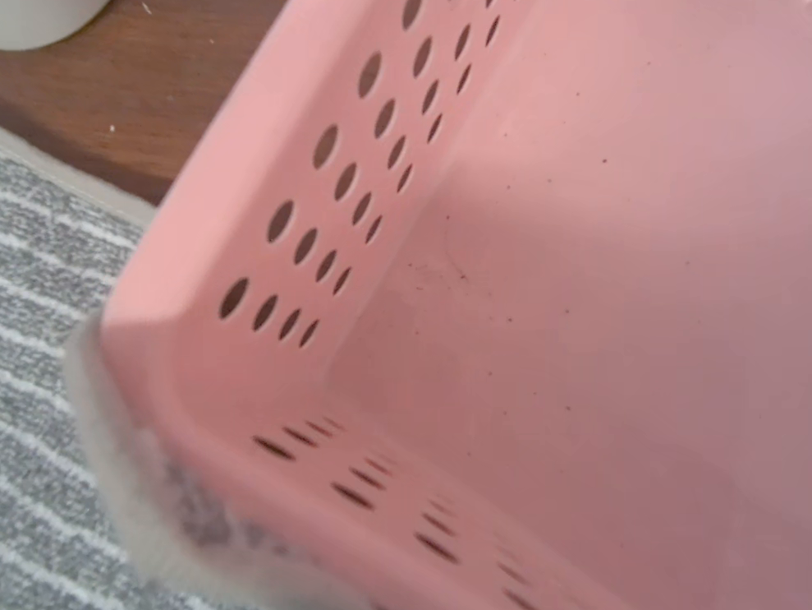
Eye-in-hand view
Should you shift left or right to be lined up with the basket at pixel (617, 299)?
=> Right
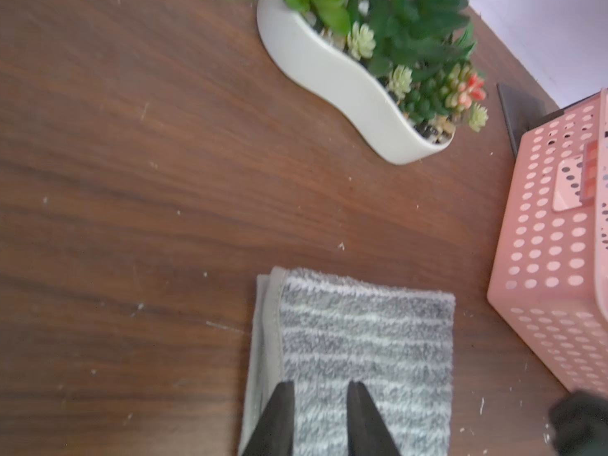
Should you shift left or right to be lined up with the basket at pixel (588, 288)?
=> Right
